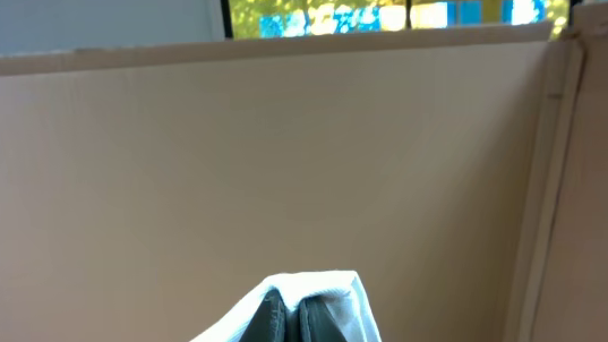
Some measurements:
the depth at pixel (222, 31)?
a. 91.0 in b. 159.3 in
a
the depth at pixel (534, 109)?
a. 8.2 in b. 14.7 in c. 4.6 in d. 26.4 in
d
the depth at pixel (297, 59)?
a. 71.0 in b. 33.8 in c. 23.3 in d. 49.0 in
c
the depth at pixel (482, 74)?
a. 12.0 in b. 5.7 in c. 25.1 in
c
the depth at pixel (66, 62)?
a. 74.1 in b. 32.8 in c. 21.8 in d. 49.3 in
c
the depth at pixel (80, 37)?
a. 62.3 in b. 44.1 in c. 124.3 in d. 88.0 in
d
